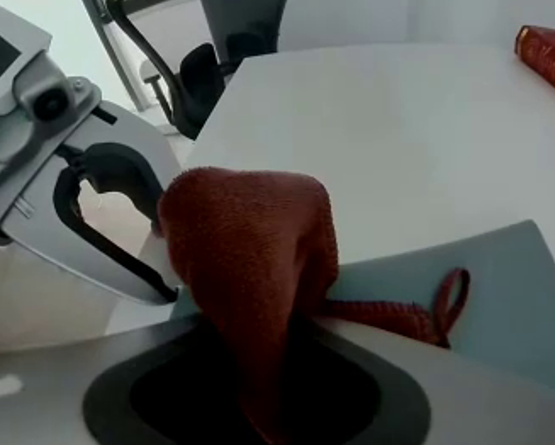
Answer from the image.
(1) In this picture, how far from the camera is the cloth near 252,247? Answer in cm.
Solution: around 9.0 centimeters
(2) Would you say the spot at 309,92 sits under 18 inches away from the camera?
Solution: yes
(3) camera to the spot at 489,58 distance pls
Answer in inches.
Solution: around 10.2 inches
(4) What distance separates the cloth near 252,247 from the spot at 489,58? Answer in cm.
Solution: around 42.6 centimeters
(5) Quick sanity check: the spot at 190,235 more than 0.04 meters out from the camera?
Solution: yes
